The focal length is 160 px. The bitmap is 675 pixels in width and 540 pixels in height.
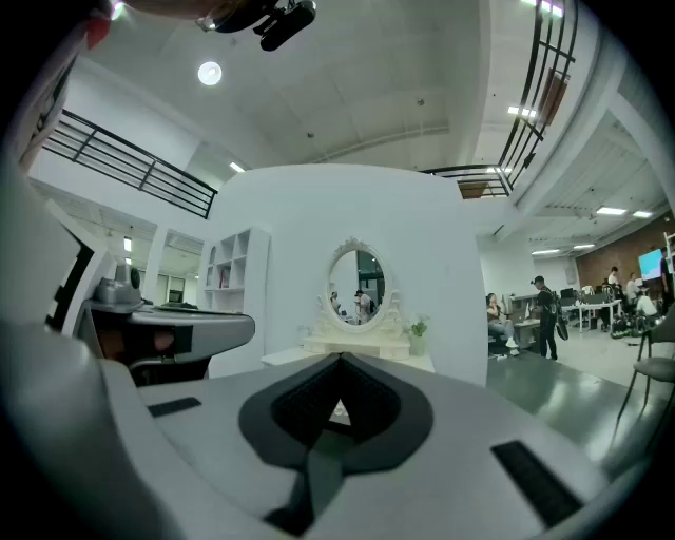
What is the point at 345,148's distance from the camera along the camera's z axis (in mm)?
4283

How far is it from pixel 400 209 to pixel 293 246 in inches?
40.02

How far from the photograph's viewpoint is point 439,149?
3.740 metres

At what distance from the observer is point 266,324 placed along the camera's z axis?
4.743 ft

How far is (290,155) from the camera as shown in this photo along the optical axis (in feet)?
14.320

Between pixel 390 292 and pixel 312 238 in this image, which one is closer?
pixel 390 292

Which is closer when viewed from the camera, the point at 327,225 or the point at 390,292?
the point at 390,292

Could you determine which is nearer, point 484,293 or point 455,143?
point 484,293

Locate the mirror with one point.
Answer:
(357, 284)

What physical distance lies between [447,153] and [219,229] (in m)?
6.357

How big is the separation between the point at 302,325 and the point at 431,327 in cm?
98.8

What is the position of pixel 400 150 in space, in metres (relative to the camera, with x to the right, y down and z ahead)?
(1.891, -3.800, 4.082)

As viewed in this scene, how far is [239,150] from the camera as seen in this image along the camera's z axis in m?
3.468

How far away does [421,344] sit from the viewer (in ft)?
2.771

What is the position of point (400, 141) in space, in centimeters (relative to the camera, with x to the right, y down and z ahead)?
(185.5, -398.6, 390.0)

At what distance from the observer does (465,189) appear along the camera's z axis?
2508 millimetres

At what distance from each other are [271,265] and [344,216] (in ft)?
2.908

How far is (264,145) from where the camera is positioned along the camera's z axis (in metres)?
3.920
